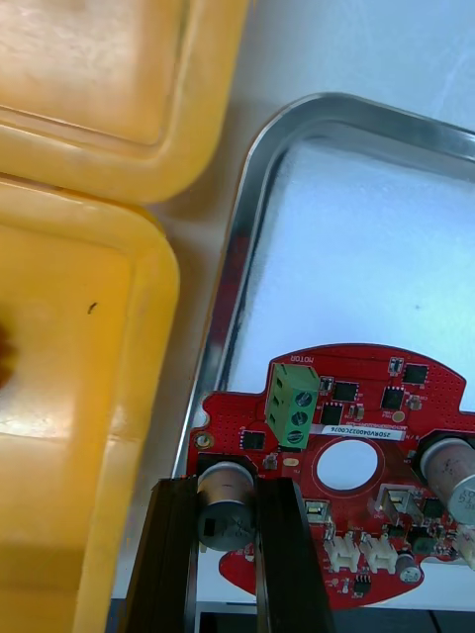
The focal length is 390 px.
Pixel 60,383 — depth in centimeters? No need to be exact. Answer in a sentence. The estimated depth of pixel 60,383 from the camera is 22 cm.
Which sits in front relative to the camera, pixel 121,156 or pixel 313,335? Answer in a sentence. The nearer to the camera, of pixel 121,156 and pixel 313,335, is pixel 121,156.
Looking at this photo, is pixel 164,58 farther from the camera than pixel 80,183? yes
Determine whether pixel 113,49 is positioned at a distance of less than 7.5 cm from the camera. no
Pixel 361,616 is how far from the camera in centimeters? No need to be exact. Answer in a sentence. Along the camera's viewing axis, pixel 361,616 is 34 cm out.
